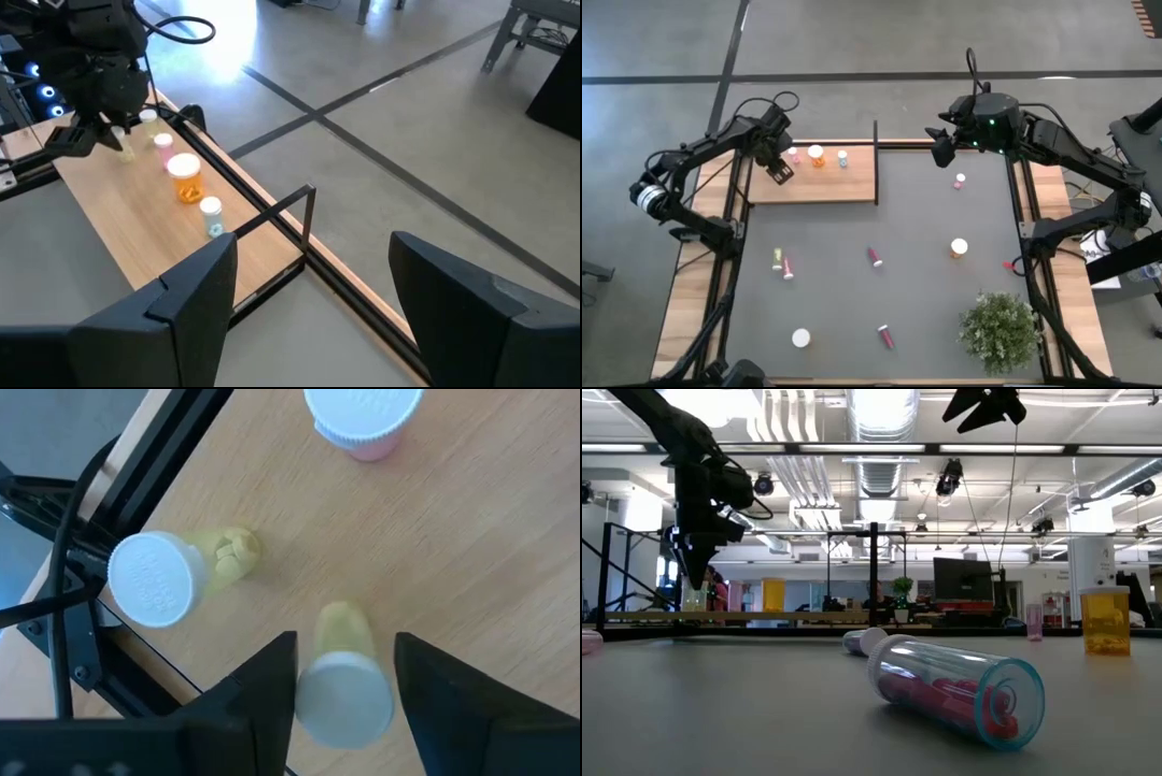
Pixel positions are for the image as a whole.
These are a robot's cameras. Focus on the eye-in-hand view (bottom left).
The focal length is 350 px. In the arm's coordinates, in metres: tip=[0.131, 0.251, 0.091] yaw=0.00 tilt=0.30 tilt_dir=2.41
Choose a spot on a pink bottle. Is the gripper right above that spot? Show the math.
Pink bottle: pixel (360, 417)
Spot straight below the gripper: (347, 646)
Offset right in the picture ≈ 0.006 m
Offset up in the picture ≈ 0.060 m
Picture right, in the arm's axes = (cos(yaw), sin(yaw)) = (cos(0.00), sin(0.00)) = (1.000, 0.000)
Picture up, in the arm's axes = (-sin(yaw), cos(yaw)) = (0.000, 1.000)
Move = offset right * picture right + offset up * picture up = 0.006 * (1.000, 0.000) + 0.060 * (0.000, 1.000) = (0.006, 0.060) m
New position = tip + move = (0.131, 0.251) + (0.006, 0.060) = (0.137, 0.311) m
Length of the move = sqrt(0.006^2 + 0.060^2) = 0.060 m
Lined up (within 0.02 m)? 0.060 >= 0.02, so no
